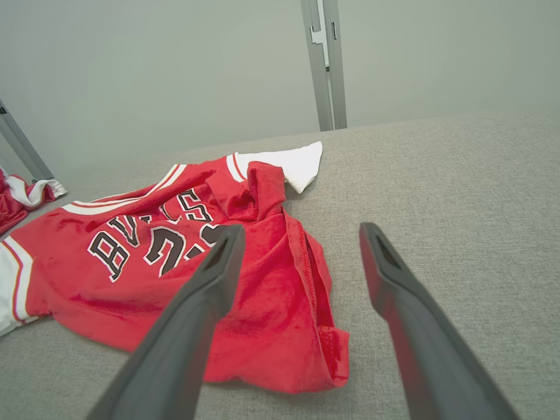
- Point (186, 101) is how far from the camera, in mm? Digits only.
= 802
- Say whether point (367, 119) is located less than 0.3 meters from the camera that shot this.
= No
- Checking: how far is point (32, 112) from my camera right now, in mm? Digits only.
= 898
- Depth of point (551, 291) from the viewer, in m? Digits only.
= 0.177
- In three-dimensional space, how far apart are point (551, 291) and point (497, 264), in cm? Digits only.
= 3.4
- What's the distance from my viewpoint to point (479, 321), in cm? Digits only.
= 17.5
